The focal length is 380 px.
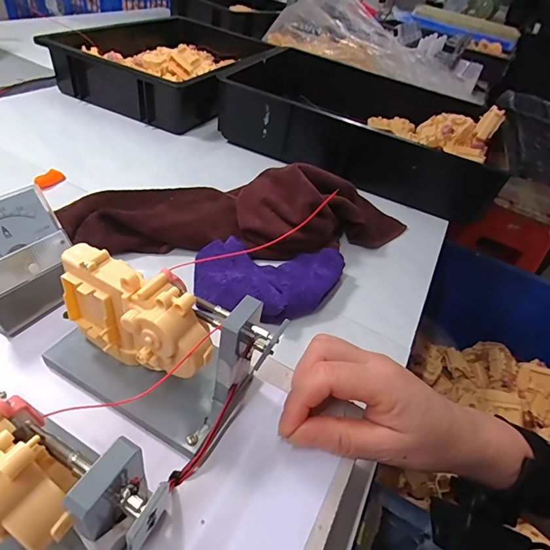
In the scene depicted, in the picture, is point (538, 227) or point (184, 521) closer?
point (184, 521)

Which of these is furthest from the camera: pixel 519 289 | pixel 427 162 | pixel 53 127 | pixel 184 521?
pixel 519 289

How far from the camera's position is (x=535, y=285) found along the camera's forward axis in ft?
2.285

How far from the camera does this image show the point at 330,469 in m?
0.232

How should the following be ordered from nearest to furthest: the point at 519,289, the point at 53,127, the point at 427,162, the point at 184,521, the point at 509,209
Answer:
the point at 184,521, the point at 427,162, the point at 53,127, the point at 519,289, the point at 509,209

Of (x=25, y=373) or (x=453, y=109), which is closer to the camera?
(x=25, y=373)

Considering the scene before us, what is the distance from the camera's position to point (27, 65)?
81.3 cm

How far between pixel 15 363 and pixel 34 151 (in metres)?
0.452

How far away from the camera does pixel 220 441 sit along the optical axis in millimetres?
234

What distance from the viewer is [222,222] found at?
0.478 meters

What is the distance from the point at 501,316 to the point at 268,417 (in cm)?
68.6

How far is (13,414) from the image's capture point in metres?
0.148

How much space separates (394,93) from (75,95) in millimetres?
662

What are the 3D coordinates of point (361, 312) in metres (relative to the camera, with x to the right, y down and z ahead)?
(0.100, 0.043, 0.441)

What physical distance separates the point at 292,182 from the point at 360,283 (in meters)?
0.150

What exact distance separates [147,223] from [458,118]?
2.030 feet

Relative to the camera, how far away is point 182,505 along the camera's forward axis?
0.204 meters

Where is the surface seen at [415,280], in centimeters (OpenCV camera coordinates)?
(18.2, 0.7, 49.7)

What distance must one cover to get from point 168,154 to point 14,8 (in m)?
1.463

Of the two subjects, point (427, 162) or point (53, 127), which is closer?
point (427, 162)

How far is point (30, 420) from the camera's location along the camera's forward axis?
15.2 cm

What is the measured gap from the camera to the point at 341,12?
874 millimetres

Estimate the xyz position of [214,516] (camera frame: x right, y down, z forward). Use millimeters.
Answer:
(-32, 128, 203)
